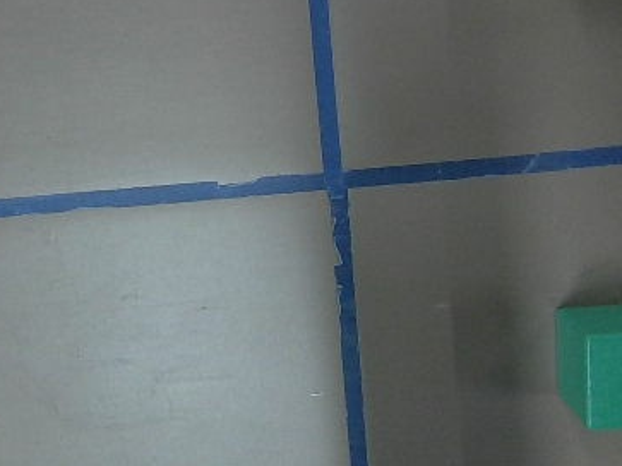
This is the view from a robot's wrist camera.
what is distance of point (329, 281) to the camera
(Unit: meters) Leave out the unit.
0.435
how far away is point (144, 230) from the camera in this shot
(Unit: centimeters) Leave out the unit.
42.9
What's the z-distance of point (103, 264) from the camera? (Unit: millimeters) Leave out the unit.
432
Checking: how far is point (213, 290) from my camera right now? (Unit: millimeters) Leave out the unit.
435
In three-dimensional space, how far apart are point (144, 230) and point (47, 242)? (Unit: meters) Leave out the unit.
0.054
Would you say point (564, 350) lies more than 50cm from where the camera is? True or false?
false
